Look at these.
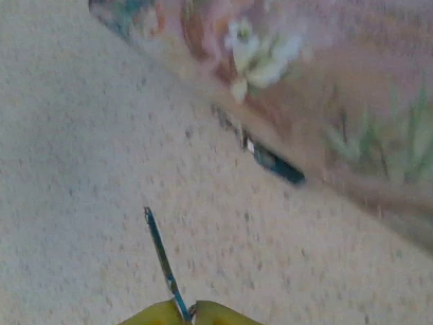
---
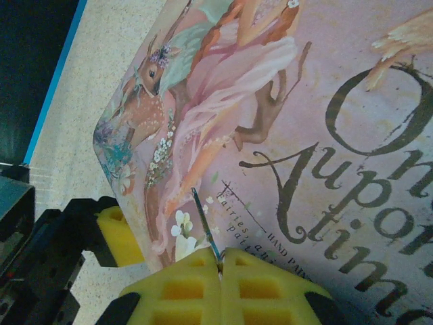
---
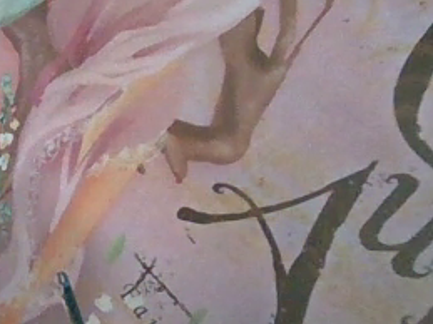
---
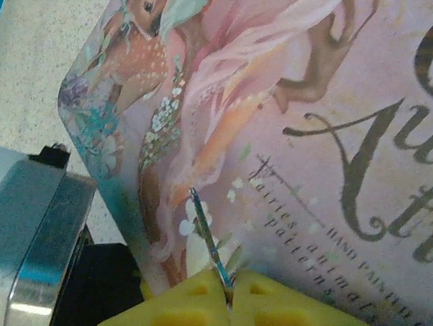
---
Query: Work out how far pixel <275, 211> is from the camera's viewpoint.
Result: 3.8in
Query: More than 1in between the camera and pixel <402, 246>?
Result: yes
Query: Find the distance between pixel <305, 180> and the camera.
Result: 3.6in
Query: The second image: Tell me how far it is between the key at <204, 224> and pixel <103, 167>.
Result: 3.6in
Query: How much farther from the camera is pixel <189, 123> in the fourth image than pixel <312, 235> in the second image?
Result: 1.7in
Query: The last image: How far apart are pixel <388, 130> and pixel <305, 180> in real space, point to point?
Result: 0.9in
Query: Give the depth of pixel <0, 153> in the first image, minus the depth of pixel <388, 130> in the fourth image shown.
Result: 12.1in
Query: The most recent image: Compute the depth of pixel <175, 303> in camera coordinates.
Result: 2.9in
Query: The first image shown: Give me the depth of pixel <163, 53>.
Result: 7.6in
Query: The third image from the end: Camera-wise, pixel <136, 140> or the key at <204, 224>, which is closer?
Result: the key at <204, 224>
